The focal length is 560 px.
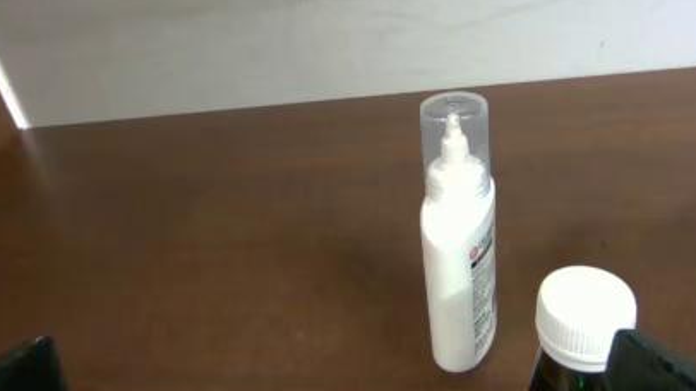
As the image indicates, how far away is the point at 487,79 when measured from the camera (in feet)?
2.030

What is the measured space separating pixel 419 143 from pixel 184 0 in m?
0.315

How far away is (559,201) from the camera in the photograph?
416 mm

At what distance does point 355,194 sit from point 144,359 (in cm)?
20.8

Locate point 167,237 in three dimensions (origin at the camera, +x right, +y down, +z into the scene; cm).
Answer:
(-14.9, 3.4, 45.9)

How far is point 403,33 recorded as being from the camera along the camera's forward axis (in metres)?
0.602

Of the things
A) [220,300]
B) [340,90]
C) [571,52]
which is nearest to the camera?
[220,300]

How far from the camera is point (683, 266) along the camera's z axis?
0.340m

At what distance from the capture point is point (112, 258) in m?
0.447

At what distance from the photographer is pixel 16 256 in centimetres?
47.4

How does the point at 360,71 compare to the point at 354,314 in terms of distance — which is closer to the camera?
the point at 354,314

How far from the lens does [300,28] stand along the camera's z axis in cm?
61.3

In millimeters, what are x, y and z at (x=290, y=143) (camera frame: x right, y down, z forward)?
(-60, -55, 577)

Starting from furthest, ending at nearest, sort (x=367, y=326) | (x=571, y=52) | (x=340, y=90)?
(x=340, y=90), (x=571, y=52), (x=367, y=326)

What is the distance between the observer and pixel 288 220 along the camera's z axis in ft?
1.485

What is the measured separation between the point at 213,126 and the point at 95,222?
7.59 inches

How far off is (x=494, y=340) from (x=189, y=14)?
1.626ft

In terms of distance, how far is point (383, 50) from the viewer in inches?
24.26

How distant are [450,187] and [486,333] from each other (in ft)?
0.301

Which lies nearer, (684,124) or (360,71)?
(684,124)

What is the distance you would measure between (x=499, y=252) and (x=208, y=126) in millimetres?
397

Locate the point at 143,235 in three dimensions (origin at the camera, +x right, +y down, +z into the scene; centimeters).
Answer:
(-17.3, 3.3, 46.7)

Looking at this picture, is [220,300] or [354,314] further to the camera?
[220,300]
